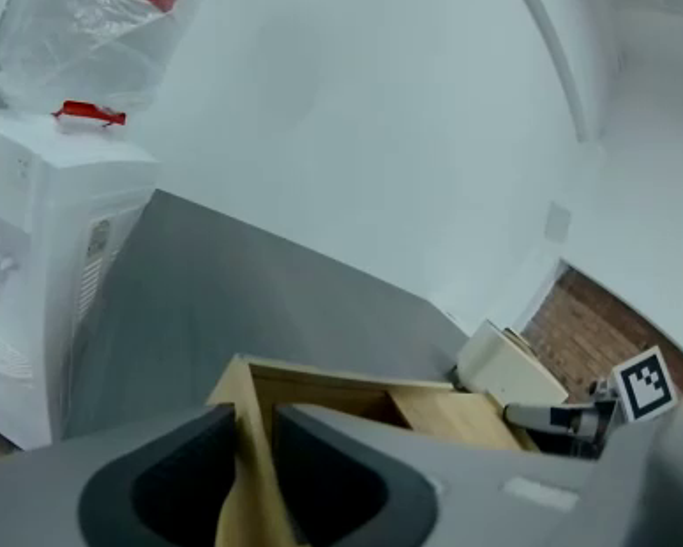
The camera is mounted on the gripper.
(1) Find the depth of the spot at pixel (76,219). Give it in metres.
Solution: About 0.217 metres
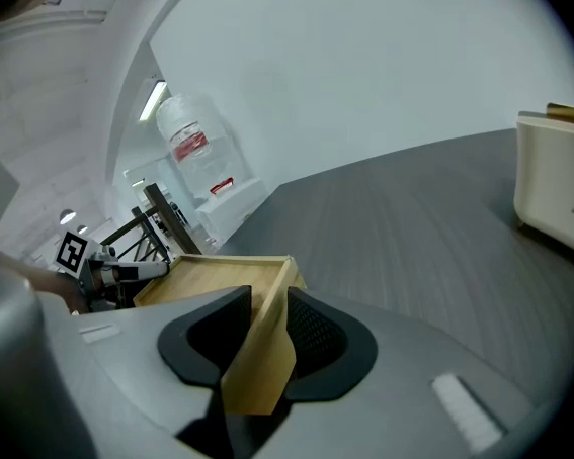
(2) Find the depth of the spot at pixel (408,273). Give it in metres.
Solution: About 0.143 metres
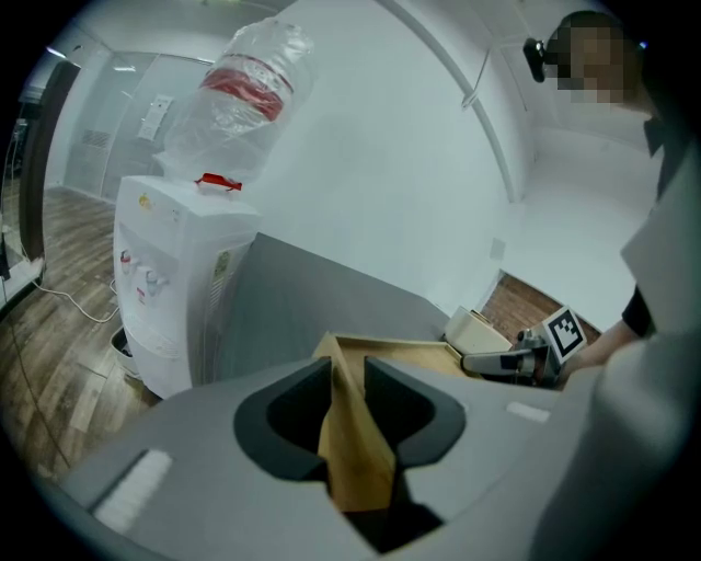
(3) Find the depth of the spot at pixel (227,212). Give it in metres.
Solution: About 0.277 metres
